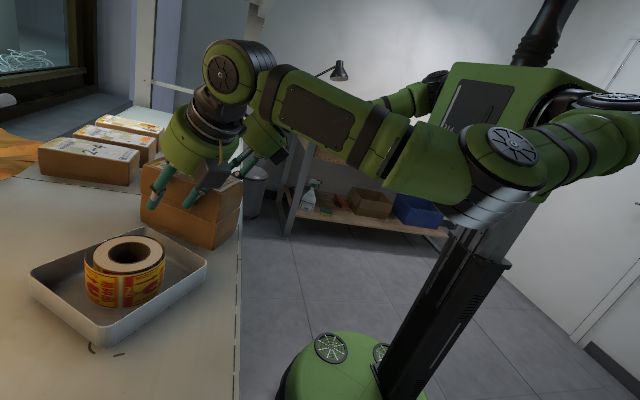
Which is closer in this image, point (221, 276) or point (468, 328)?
point (221, 276)

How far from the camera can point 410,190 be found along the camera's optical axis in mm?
282

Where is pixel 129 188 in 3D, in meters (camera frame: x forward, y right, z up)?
(0.595, -0.392, 0.024)

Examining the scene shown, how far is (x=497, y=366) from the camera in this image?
1.641 meters

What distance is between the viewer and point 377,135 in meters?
0.270

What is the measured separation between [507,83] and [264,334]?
1358 mm

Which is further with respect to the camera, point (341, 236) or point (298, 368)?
point (341, 236)

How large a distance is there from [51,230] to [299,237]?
1853 mm

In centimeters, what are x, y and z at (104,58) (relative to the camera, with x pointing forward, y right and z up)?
(116.7, -87.0, 57.2)

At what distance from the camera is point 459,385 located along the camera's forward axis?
4.759 feet

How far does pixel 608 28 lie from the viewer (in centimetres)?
218.6

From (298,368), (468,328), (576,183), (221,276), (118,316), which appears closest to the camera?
(118,316)

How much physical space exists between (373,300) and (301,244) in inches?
25.96

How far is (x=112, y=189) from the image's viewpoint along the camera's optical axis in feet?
1.884

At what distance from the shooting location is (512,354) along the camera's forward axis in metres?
1.767

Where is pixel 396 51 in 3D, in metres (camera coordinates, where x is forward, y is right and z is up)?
(2.357, 0.624, 1.211)

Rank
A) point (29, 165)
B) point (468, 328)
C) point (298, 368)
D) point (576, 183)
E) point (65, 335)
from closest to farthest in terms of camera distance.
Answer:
1. point (65, 335)
2. point (29, 165)
3. point (298, 368)
4. point (468, 328)
5. point (576, 183)

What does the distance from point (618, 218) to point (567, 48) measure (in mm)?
1486

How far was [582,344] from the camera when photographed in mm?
2034

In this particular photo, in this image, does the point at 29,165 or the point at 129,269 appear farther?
the point at 29,165

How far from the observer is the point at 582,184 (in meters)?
2.187

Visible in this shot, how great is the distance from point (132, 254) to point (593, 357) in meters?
2.810

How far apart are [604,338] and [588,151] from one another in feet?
8.076
